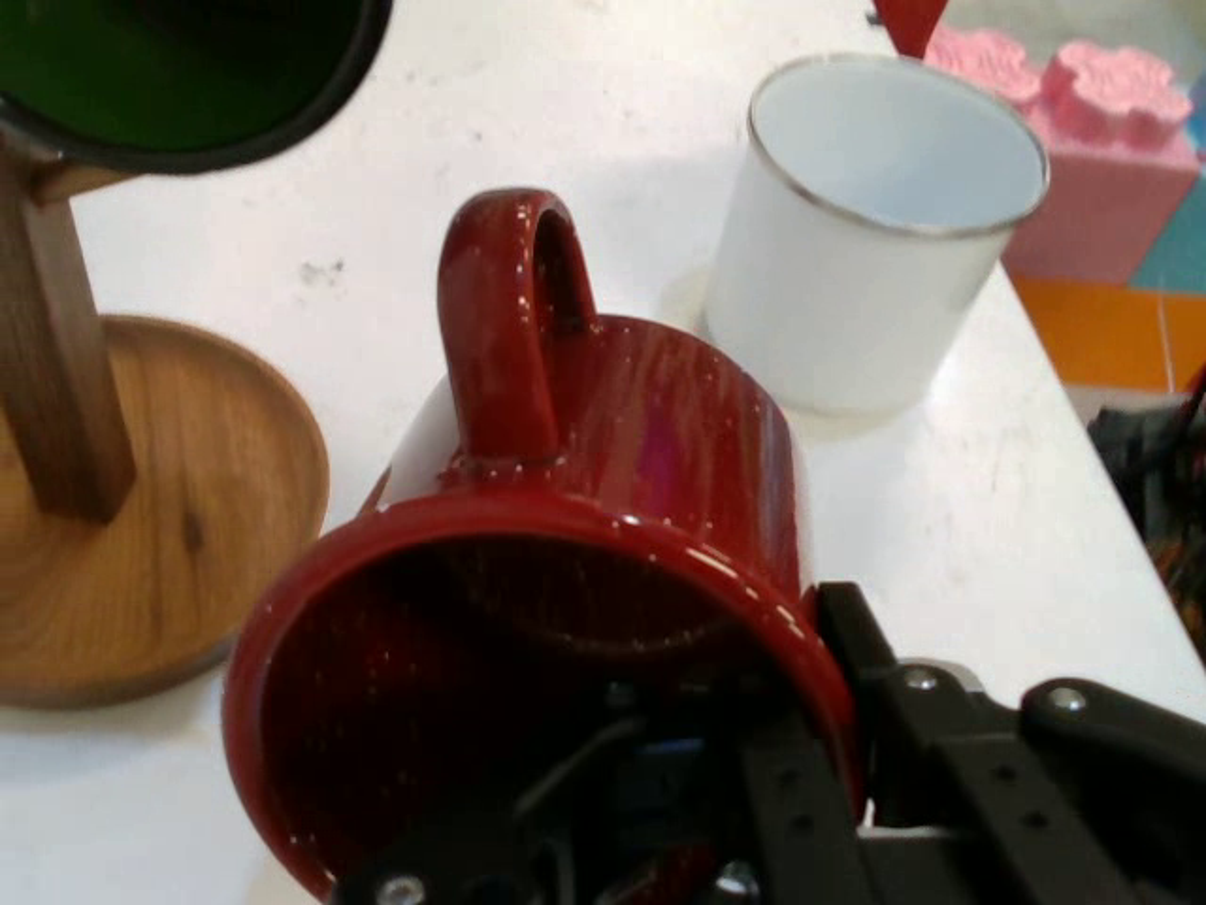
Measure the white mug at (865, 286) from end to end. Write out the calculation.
Actual size ≈ 13.7 cm
Opposite edges: (838, 409), (917, 62)
Size in the image = sqrt((917 - 838)^2 + (409 - 62)^2) = 356 px
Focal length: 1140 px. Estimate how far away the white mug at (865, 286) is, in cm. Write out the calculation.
Distance = focal length * actual size / size in the image = 1140 * 13.7 / 356 = 43.9 cm
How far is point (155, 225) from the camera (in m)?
0.469
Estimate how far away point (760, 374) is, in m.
0.449
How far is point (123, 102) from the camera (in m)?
0.215
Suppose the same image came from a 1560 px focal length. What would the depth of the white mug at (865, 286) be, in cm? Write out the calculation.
Distance = focal length * actual size / size in the image = 1560 * 13.7 / 356 = 60.0 cm
